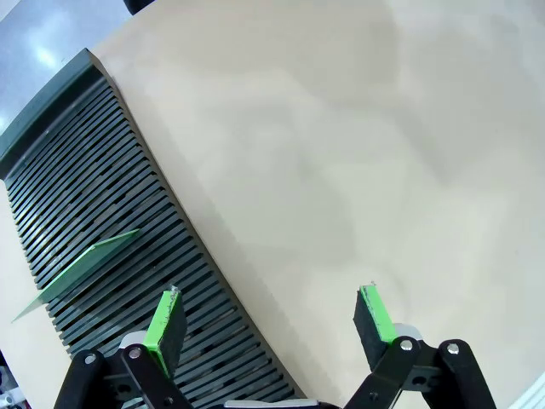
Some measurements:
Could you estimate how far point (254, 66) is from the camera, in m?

0.267 m

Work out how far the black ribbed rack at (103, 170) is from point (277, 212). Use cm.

15.9 cm

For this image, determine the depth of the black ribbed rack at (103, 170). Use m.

0.247 m

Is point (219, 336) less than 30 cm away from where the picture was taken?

yep

